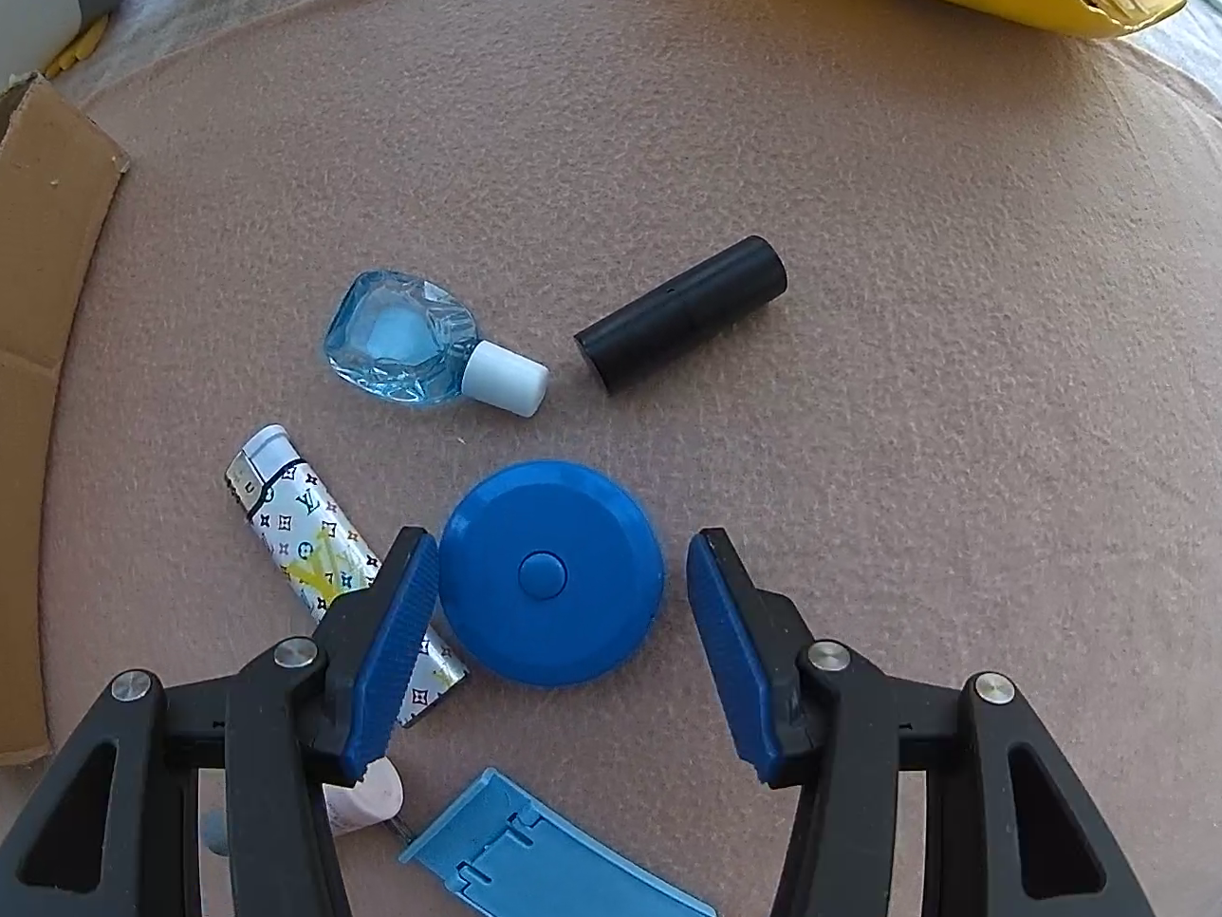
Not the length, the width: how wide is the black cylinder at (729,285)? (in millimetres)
About 16 millimetres across.
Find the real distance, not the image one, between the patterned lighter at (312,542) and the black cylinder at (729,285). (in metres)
Straight line: 0.116 metres.
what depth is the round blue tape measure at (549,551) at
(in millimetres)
Looks like 118 millimetres.
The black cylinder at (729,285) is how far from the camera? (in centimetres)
The depth is 13.0 centimetres.
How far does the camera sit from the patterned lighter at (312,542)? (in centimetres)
Looks like 13.0 centimetres.
